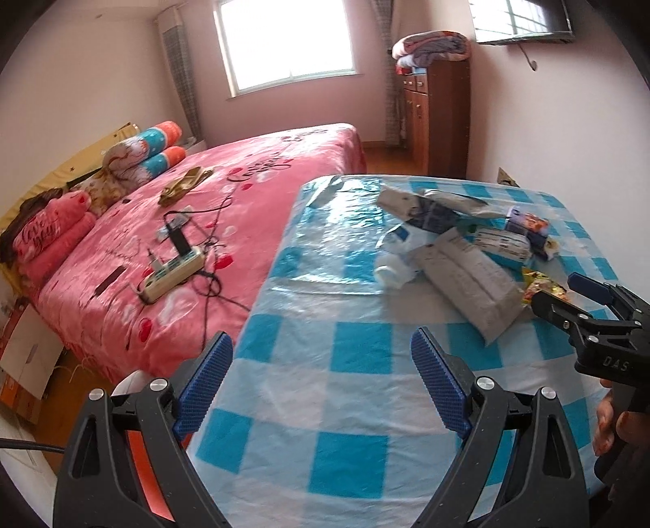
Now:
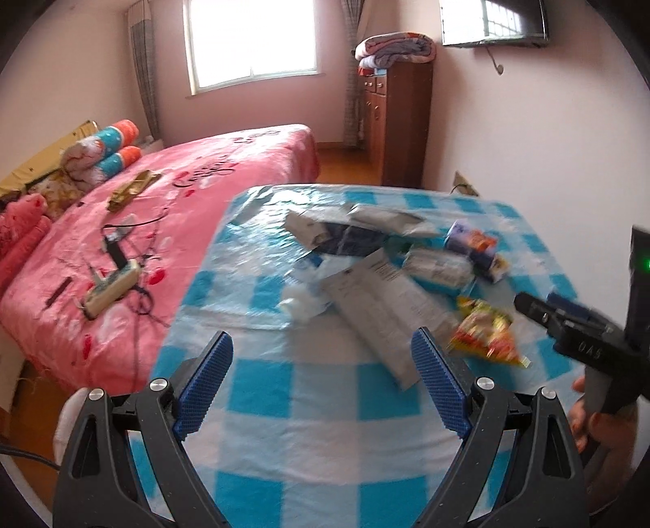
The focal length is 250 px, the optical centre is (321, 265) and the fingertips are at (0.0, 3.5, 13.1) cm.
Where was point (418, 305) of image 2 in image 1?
[492, 273]
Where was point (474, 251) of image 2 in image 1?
[530, 231]
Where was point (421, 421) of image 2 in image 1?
[503, 373]
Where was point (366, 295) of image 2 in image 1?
[450, 263]
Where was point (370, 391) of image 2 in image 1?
[460, 346]
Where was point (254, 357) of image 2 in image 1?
[353, 320]
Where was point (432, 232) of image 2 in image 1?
[496, 213]
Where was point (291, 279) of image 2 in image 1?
[381, 251]
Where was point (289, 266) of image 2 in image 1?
[374, 242]
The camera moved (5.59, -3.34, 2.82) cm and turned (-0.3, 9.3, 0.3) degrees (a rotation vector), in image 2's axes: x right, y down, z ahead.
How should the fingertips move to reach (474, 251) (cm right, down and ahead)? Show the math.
Match in image 1: (530, 231)
Lens distortion: too large to triangulate
Depth by eye: about 28.0 cm
Right of the camera: about 19.9 cm
Down from the camera: about -1.8 cm
Offset = (right, down, depth) - fingertips = (19.9, -1.8, 28.0) - (0.0, 3.5, 13.1) = (19.9, -5.3, 14.9) cm
Between the fingers? no
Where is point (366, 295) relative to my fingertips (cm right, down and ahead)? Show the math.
Match in image 1: (450, 263)
Lens distortion: too large to triangulate
Depth by eye: about 24.0 cm
Right of the camera = (x - centre x) * depth / focal length = (366 - 321) * 24.0 / 250 = 4.3 cm
Down from the camera = (y - centre y) * depth / focal length = (295 - 265) * 24.0 / 250 = 2.9 cm
Offset = (right, down, depth) - fingertips = (4.3, 2.9, 24.0) - (0.0, 3.5, 13.1) = (4.3, -0.6, 10.9) cm
Between the fingers? no
